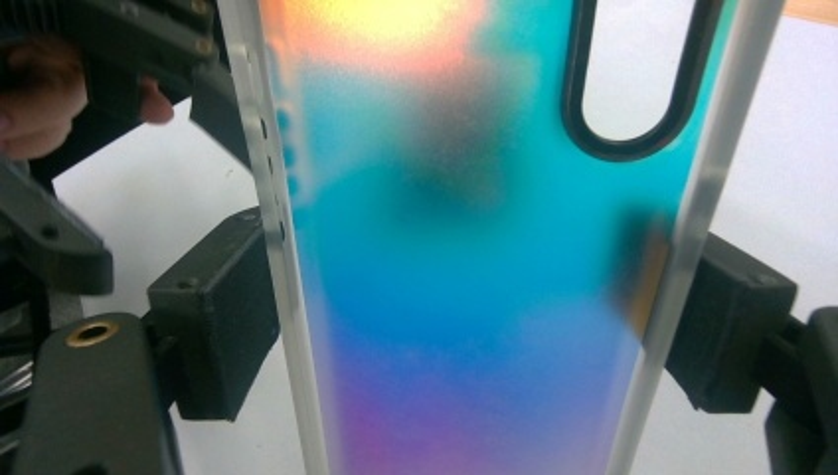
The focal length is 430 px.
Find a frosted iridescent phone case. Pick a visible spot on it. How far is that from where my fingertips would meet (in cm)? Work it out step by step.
Where the fingertips would meet: at (452, 262), depth: about 11.2 cm
Frosted iridescent phone case: at (479, 230), depth: about 7.0 cm
Ahead = object depth - fingertip depth = 7.0 - 11.2 = -4.2 cm
Right of the fingertips: about 0.1 cm
Down from the fingertips: about -0.8 cm
Distance = sqrt(ahead^2 + right^2 + down^2) = sqrt((-4.2)^2 + 0.1^2 + (-0.8)^2) = 4.3 cm
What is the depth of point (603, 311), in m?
0.08
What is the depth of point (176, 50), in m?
0.14
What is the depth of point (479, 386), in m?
0.08
